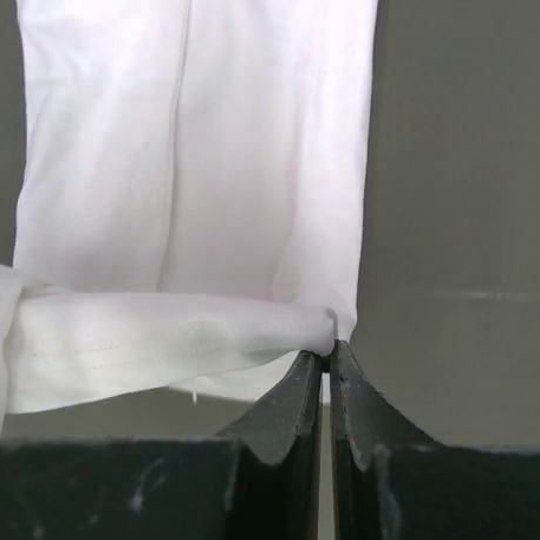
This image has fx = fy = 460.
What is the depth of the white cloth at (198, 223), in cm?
26.1
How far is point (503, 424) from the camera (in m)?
0.269
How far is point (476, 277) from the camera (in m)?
0.262
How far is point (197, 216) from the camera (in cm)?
26.0
